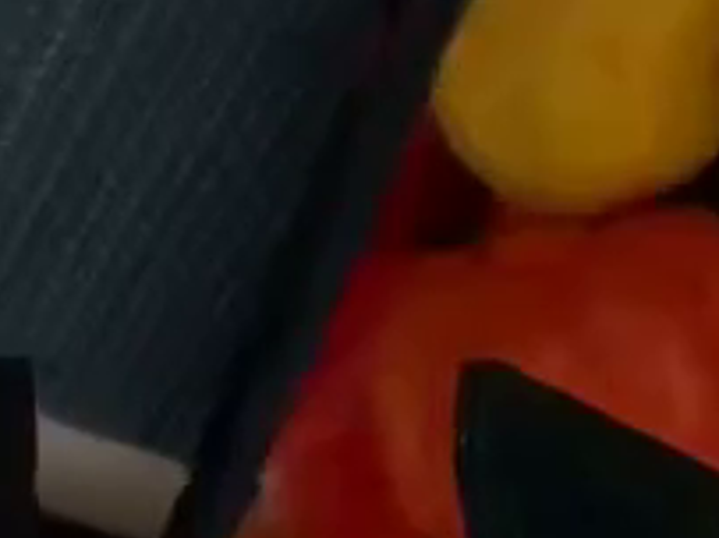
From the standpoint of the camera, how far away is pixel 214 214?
290 mm

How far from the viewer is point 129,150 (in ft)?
0.906

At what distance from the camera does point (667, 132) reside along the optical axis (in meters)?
0.198

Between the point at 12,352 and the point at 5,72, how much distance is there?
0.084 metres

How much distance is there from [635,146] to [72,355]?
0.171 metres

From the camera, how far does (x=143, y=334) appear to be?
30.8cm

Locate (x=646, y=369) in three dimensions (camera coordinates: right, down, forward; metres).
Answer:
(0.043, 0.015, 0.186)

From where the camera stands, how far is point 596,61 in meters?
0.192

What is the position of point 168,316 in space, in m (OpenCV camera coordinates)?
(-0.052, 0.013, 0.306)

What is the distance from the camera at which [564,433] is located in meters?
0.093

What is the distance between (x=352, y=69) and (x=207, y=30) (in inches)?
1.41

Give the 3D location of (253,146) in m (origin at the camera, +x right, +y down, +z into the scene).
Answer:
(-0.027, -0.030, 0.281)

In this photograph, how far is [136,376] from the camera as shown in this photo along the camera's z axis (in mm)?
316

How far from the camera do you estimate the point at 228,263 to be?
299 millimetres

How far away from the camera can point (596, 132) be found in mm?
197
